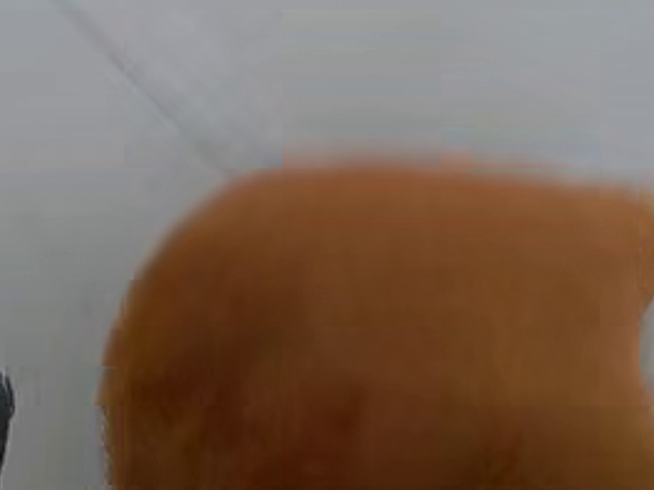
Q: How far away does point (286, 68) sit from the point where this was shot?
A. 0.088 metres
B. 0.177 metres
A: B. 0.177 metres
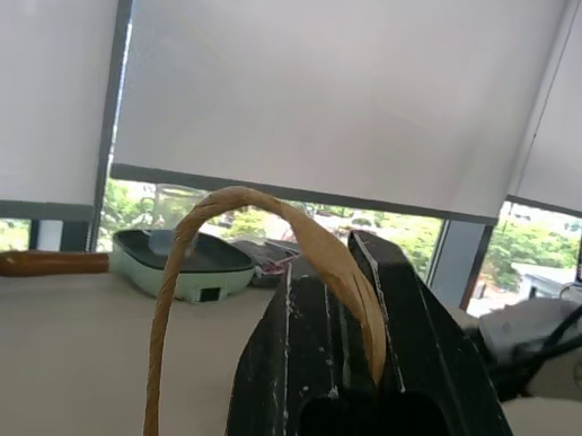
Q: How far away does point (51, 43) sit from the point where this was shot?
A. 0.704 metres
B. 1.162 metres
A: A. 0.704 metres
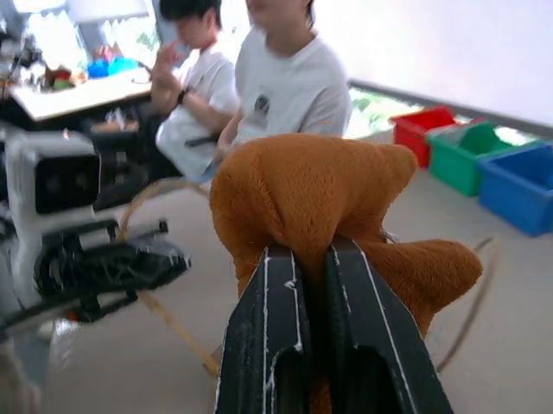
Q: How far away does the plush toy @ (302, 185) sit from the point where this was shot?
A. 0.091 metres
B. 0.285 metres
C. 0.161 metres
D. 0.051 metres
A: A. 0.091 metres
